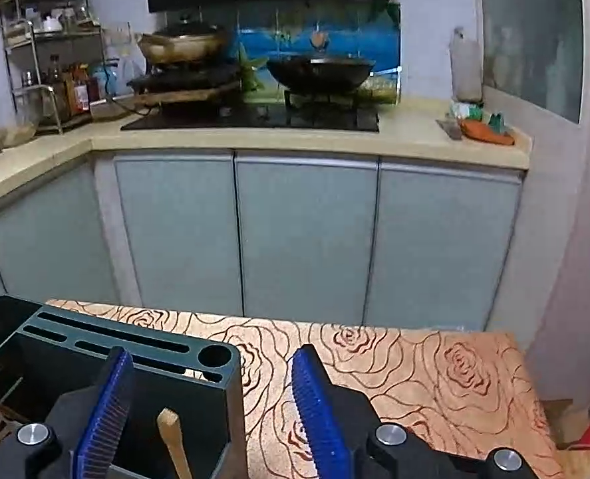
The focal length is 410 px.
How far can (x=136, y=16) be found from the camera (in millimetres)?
1374

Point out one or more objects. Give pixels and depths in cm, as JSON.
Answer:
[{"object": "dark green utensil holder", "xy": [136, 339], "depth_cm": 23.2}, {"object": "light wooden chopstick", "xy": [177, 450], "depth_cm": 14.4}]

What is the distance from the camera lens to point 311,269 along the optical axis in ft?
3.70

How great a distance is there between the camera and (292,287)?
1.17 metres

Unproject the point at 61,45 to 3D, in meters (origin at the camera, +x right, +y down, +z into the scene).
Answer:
(-0.811, -0.732, 1.197)

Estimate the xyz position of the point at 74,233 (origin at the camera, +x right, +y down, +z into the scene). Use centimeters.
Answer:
(-61.7, -2.1, 103.7)

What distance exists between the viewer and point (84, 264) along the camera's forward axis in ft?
3.60

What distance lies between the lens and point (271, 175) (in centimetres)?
102.3

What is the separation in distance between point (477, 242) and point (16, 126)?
1413 mm

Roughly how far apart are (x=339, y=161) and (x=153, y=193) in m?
0.52

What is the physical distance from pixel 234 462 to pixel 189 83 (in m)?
1.07

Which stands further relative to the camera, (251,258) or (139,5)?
(139,5)

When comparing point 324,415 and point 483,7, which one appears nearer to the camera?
point 324,415

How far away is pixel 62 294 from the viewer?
3.267 feet

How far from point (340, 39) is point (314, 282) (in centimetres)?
85.5

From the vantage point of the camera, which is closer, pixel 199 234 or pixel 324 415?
pixel 324 415

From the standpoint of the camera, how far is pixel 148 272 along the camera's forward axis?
1.24 metres

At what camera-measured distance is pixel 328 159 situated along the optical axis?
0.98m
